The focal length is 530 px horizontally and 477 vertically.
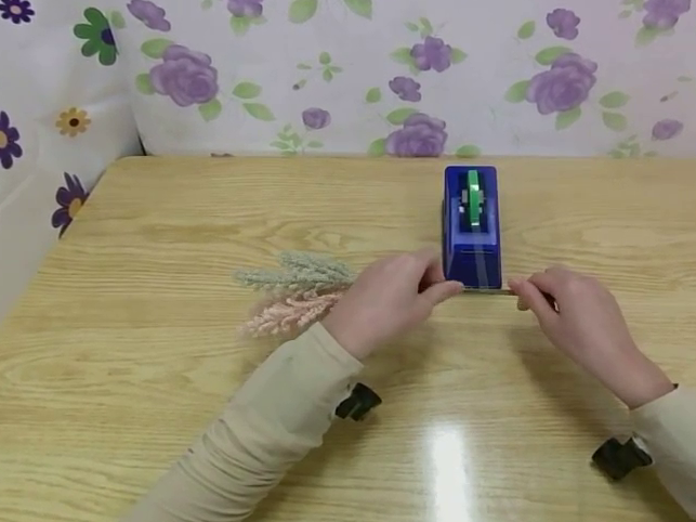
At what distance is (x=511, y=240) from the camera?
603 millimetres

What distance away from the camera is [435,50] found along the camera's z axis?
60.5cm

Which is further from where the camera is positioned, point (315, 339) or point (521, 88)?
point (521, 88)

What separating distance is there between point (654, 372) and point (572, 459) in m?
0.115

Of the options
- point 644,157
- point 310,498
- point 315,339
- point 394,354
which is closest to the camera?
point 315,339

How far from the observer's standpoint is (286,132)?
0.711 metres

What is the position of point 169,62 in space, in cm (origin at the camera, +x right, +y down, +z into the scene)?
(-20.5, -25.6, 63.9)

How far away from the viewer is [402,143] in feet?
2.327

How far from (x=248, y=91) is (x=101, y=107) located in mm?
180

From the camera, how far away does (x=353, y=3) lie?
1.857ft

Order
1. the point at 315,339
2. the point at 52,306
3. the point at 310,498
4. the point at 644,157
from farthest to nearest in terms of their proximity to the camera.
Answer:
the point at 644,157 → the point at 52,306 → the point at 310,498 → the point at 315,339

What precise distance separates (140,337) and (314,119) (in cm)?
35.2

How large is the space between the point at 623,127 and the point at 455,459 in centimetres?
51.3

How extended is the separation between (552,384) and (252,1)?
0.530 metres

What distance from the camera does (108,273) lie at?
0.624 metres

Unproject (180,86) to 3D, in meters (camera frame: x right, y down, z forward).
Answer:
(-0.201, -0.236, 0.668)

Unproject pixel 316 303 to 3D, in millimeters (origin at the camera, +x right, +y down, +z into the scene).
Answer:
(-26, 40, 470)

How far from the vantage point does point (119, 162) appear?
30.25 inches

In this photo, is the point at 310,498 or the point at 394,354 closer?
the point at 310,498

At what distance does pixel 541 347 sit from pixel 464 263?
0.389 ft

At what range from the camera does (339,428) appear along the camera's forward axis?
0.479 metres

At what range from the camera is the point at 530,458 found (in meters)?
0.441
